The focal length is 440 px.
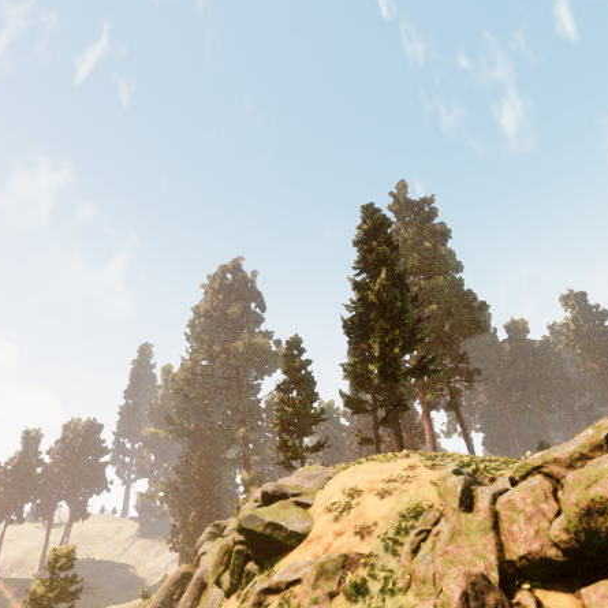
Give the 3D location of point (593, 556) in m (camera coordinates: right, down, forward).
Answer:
(6.02, 5.27, 8.50)

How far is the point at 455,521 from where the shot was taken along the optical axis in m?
11.3

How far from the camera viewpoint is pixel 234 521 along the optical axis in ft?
119

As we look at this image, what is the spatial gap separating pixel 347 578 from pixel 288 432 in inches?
1017

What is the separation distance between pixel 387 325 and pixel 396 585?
44.8ft

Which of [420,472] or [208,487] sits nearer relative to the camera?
[420,472]

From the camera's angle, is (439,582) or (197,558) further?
(197,558)

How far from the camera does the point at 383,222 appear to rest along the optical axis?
28150 mm

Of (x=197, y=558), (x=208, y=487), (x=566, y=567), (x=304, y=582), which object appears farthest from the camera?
(x=208, y=487)

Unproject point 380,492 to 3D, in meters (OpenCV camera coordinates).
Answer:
(2.71, 6.70, 14.80)

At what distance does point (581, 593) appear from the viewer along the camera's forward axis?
27.7ft

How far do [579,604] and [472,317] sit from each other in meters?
42.1

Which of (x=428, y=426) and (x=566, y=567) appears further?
(x=428, y=426)

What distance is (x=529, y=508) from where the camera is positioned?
10109mm

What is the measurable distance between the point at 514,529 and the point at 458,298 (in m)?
44.9

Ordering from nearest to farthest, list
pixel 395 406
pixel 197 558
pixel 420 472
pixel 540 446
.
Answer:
pixel 420 472 → pixel 395 406 → pixel 197 558 → pixel 540 446

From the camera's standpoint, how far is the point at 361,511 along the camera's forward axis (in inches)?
561

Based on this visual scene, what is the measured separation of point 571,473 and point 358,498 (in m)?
7.76

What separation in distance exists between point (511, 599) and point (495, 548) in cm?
110

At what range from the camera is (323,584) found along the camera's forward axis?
12.0m

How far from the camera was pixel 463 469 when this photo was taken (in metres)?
14.7

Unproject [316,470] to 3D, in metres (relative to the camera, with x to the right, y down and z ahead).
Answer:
(0.58, 7.77, 19.52)

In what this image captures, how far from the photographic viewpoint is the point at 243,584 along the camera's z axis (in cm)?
1586
